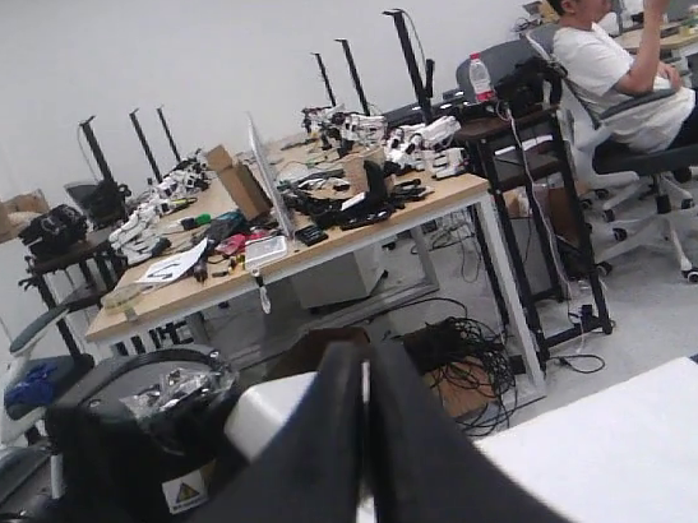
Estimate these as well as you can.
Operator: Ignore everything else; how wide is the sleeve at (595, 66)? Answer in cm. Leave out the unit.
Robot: 19.2
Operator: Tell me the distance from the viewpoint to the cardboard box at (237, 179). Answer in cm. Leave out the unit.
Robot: 217.2
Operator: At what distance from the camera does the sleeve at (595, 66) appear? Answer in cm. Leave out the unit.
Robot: 219.2
